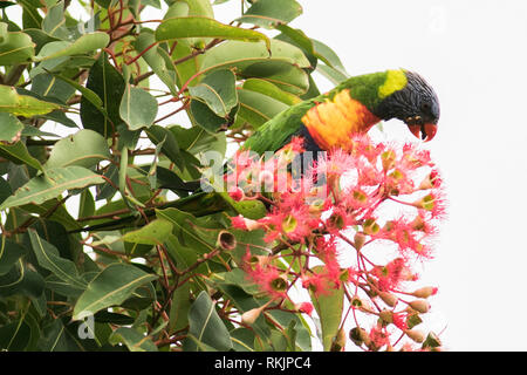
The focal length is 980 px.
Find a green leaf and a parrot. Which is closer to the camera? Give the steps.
Green leaf: at (205, 29), depth ≈ 61.4 cm
Parrot: at (328, 125), depth ≈ 73.3 cm
Comparison: 61.4 < 73.3
Answer: green leaf
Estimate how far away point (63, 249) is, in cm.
64.1
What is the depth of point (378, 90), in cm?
74.5
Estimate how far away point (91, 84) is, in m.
0.623
